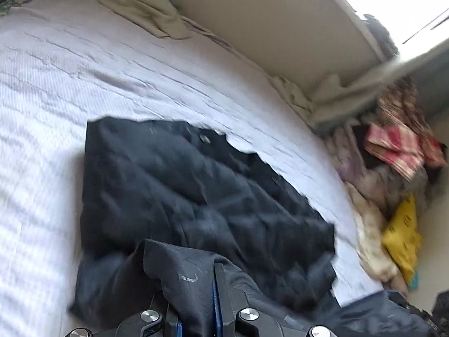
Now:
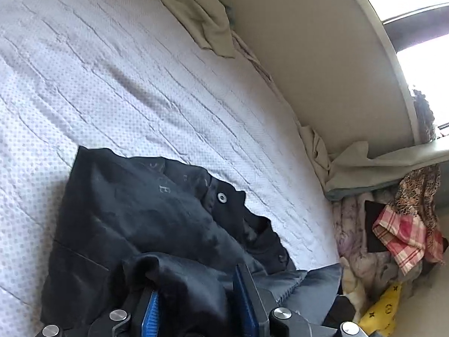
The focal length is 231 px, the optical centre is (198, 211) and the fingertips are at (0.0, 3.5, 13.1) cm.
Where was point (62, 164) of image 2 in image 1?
[77, 140]
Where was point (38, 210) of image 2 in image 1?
[67, 170]
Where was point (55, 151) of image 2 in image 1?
[70, 134]
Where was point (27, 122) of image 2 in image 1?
[43, 121]
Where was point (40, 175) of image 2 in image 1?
[63, 149]
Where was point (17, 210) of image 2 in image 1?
[52, 173]
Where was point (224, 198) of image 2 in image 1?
[207, 140]
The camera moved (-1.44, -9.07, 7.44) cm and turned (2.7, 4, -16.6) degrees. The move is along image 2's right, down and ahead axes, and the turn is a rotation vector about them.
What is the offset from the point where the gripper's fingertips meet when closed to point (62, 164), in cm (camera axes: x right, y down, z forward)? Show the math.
Same point in image 1: (77, 140)
Lens distortion: too large to triangulate
Depth by eye ≈ 22.0 cm
Right of the camera ≈ -15.0 cm
Down from the camera ≈ -5.2 cm
From the fingertips = (right, down, depth) − fingertips = (-15.0, -5.2, 22.0) − (0.0, 3.5, 13.1) = (-15.0, -8.7, 8.9) cm
Would the fingertips close on that exact spot? no
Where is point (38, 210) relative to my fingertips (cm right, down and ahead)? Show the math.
Same point in image 1: (67, 170)
Lens distortion: too large to triangulate
Depth by eye ≈ 18.9 cm
Right of the camera ≈ -15.8 cm
Down from the camera ≈ -0.1 cm
From the fingertips = (right, down, depth) − fingertips = (-15.8, -0.1, 18.9) − (0.0, 3.5, 13.1) = (-15.8, -3.6, 5.8) cm
Would the fingertips close on that exact spot? no
